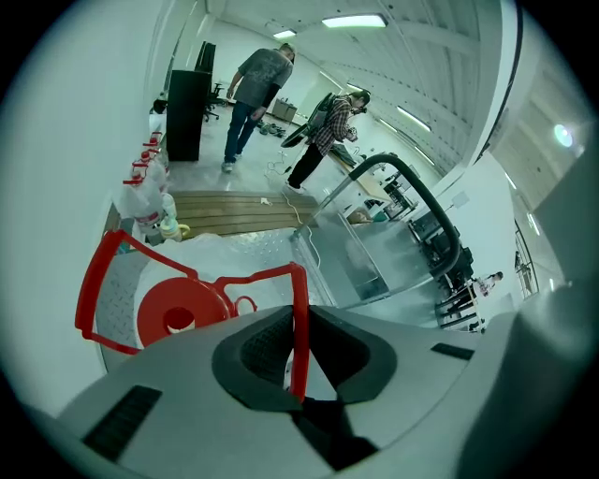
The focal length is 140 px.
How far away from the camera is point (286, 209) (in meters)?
1.539

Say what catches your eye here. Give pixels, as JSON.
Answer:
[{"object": "red cap", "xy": [178, 314]}, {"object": "red wire handle", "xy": [300, 322]}, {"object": "black cabinet", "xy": [186, 112]}]

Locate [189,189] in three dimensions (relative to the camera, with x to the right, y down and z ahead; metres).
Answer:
(-1.108, -0.498, 1.197)

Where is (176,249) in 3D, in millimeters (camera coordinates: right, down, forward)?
(-519, 49, 494)

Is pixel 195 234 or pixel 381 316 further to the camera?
pixel 381 316

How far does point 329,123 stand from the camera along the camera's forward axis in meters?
1.273

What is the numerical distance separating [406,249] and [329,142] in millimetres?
2361

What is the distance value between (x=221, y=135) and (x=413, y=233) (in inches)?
200.07

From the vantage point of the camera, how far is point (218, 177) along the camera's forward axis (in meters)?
1.487

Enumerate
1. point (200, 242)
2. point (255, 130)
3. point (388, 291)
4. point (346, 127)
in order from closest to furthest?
point (388, 291) < point (200, 242) < point (346, 127) < point (255, 130)

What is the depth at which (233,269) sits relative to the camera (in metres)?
0.581

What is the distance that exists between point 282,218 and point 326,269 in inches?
26.66

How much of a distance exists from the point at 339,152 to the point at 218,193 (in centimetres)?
156.7

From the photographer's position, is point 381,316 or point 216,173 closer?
point 381,316

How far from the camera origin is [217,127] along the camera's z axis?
2.185 metres

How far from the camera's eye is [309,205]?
1.790 metres

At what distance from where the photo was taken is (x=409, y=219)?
3.467 meters

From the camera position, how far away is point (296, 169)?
1.857 metres
